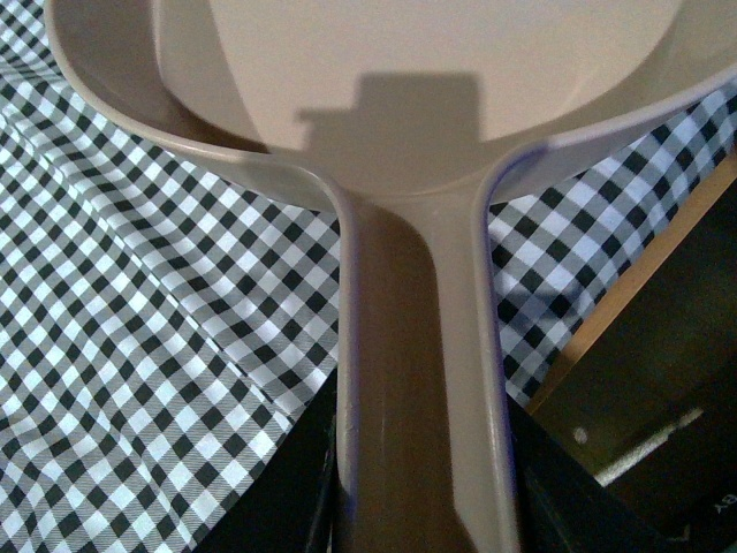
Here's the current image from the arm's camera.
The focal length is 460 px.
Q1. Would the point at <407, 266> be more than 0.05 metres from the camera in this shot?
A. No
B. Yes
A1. B

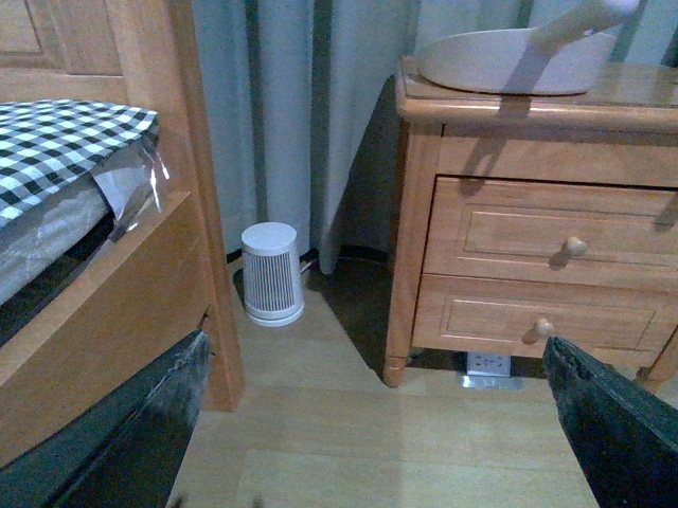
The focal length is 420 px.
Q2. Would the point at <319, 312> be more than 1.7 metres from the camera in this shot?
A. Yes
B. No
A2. B

